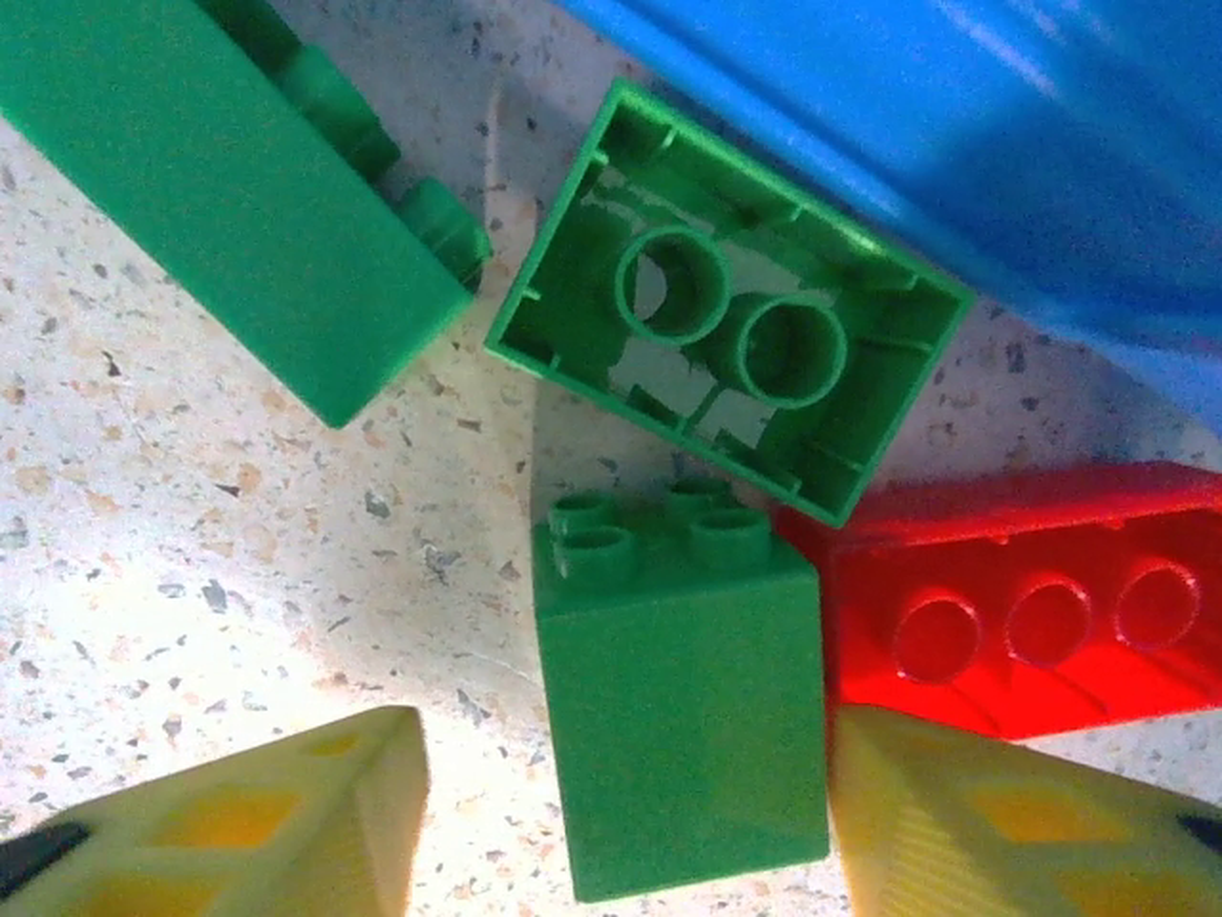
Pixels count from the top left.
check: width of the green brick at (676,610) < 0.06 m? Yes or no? Yes
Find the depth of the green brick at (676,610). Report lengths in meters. Roughly 0.082 m from the viewpoint.
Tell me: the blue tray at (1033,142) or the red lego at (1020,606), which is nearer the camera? The blue tray, by the look of it.
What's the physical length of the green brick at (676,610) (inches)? around 1.8 in
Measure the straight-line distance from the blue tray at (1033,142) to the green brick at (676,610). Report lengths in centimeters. Looks like 5.4 cm.
